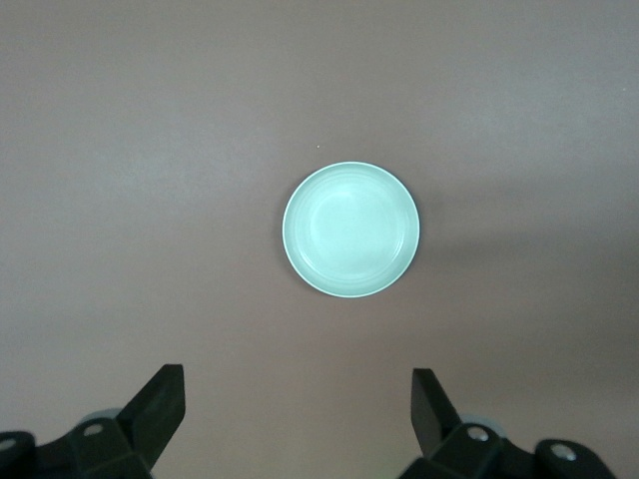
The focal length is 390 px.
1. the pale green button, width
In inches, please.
7.1
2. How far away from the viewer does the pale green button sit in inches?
20.9
